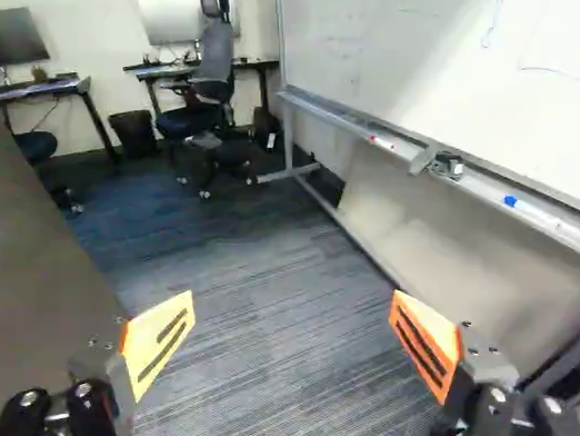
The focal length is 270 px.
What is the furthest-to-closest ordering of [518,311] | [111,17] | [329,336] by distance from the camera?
[111,17]
[329,336]
[518,311]

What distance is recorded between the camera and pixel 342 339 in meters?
1.07

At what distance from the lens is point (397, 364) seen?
0.99 m

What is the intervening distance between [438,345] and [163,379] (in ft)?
3.75

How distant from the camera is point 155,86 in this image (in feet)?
8.69

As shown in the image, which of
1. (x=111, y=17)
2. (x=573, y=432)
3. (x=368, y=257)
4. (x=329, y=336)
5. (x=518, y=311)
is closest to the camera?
(x=573, y=432)

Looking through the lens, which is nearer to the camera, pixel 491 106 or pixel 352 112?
pixel 491 106

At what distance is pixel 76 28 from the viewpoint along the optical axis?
88.20 inches

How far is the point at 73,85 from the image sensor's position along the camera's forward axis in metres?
2.05

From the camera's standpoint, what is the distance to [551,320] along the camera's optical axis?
730mm

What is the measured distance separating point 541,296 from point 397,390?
0.55 meters

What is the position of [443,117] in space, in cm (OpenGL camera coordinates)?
(44.3, 28.9, -79.2)

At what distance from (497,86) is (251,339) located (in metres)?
1.13

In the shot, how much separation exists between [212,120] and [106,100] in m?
1.50

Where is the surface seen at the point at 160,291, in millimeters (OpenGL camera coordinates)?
(-652, -372, -1296)

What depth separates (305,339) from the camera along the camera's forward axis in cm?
107.3

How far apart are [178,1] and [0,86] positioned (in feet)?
5.45

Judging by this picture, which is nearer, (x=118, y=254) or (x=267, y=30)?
(x=118, y=254)

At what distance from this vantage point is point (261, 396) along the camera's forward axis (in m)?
0.91

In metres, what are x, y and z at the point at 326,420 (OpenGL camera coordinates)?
(0.122, -0.687, -0.847)

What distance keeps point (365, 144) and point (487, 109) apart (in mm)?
734

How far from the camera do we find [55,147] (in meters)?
1.73

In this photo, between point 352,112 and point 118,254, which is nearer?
point 352,112
